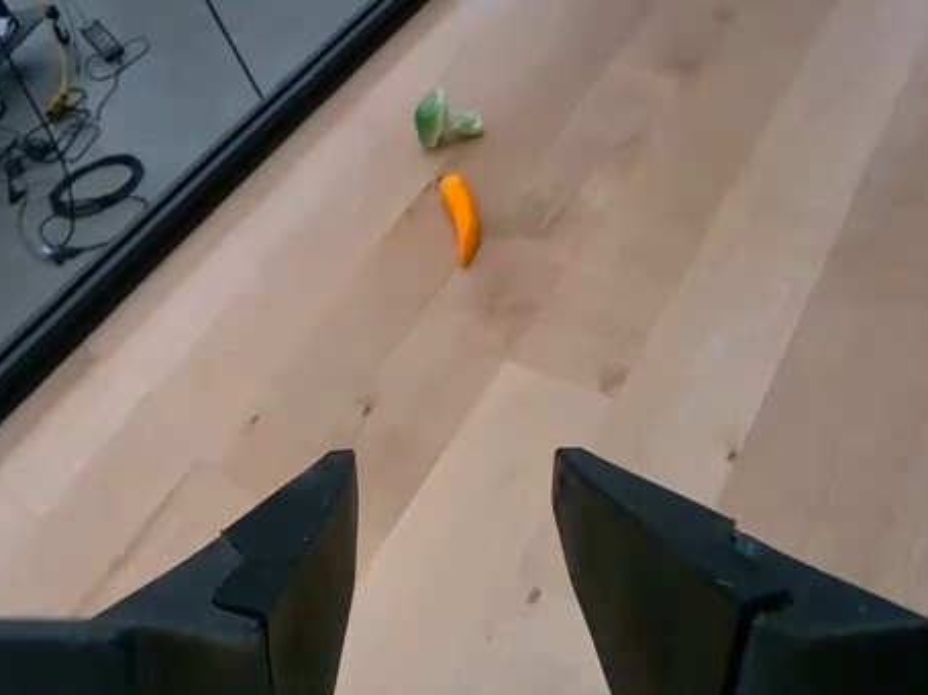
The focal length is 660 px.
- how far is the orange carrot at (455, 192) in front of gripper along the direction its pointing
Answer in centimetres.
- 23.8 centimetres
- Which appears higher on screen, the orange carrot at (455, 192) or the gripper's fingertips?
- The orange carrot at (455, 192)
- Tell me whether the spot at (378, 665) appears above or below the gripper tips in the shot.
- Below
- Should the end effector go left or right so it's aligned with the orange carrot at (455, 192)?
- Right
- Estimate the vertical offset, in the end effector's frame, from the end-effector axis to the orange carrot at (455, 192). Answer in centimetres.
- Up 2.8 centimetres
